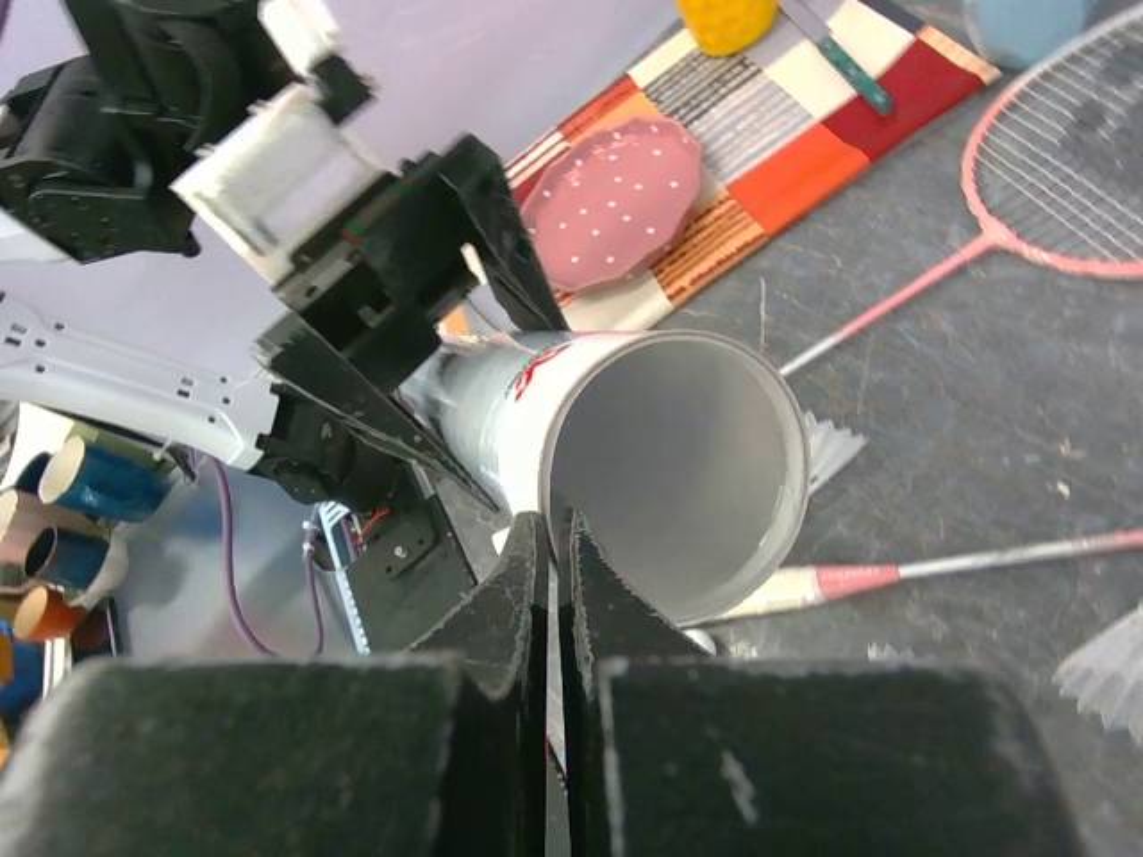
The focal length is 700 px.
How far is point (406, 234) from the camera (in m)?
0.266
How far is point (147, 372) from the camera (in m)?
0.505
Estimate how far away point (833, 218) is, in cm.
53.7
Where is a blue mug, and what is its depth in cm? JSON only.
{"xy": [90, 481], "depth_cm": 80.6}
